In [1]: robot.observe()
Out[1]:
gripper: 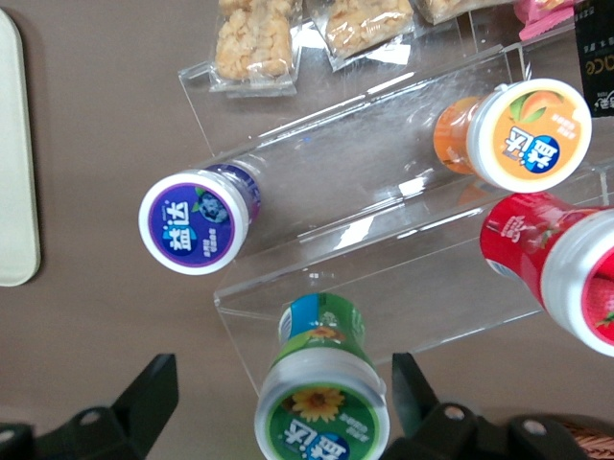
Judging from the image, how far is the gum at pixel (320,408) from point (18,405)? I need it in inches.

approximately 18.1 in

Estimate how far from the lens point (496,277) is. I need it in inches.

approximately 8.8 in

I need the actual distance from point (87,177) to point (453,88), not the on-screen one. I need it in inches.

approximately 14.1 in

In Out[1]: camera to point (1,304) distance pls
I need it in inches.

approximately 15.5 in

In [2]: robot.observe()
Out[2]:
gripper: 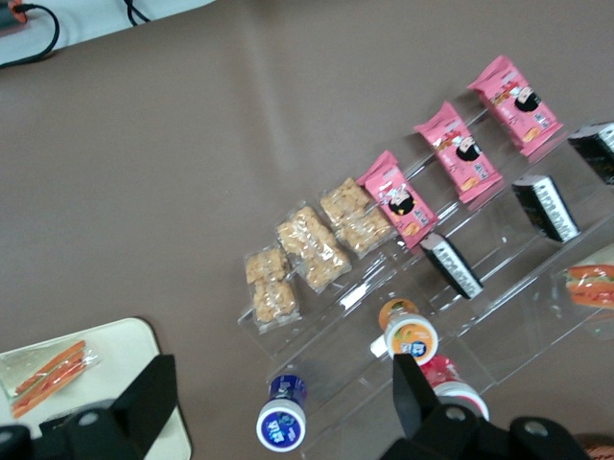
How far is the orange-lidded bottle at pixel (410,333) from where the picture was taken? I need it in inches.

approximately 15.6 in

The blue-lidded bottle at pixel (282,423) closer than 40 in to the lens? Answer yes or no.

yes

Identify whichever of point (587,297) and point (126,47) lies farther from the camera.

point (126,47)

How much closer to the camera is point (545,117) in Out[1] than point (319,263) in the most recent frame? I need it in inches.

13.6 in

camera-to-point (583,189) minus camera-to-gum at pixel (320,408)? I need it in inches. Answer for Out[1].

approximately 2.3 in

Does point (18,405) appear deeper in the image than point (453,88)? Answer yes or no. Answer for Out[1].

yes

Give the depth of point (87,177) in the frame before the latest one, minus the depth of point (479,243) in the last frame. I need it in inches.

-7.3 in

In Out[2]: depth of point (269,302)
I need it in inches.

approximately 20.7 in

